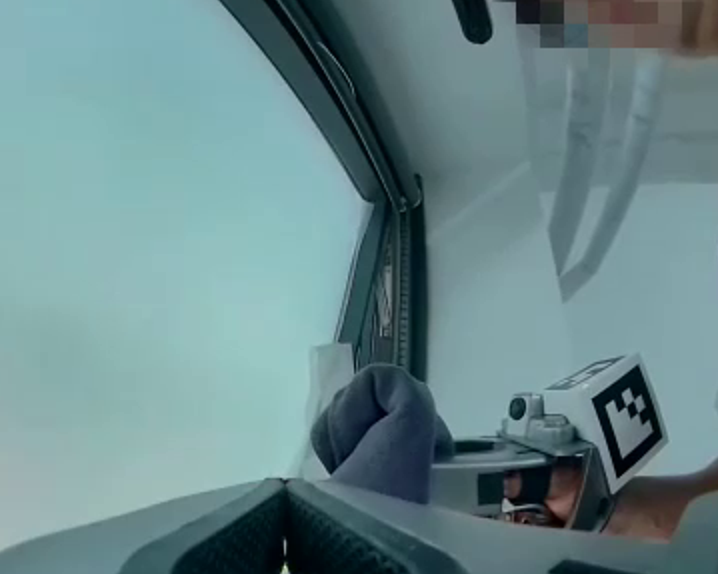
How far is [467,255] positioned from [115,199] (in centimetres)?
62.7

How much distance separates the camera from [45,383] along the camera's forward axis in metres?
0.165

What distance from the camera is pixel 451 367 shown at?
0.572 meters

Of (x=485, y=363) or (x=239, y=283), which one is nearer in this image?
(x=239, y=283)

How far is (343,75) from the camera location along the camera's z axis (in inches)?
17.09

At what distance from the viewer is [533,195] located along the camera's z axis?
25.68 inches

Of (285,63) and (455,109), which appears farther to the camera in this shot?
(455,109)

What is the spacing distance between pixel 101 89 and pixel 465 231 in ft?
2.210

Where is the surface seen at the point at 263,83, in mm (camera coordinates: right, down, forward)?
(-130, -321, 415)

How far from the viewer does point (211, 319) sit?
1.146ft

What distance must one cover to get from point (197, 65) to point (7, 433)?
461 mm

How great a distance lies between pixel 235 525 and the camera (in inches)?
2.42

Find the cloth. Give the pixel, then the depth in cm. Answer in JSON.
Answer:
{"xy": [375, 437], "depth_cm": 14.5}

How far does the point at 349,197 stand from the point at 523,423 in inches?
21.77

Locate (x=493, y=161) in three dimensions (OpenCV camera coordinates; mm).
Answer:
(320, -296, 704)

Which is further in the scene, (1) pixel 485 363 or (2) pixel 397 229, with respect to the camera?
(2) pixel 397 229

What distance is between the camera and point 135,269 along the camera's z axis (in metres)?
0.253

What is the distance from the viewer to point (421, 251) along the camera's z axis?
67.8 centimetres
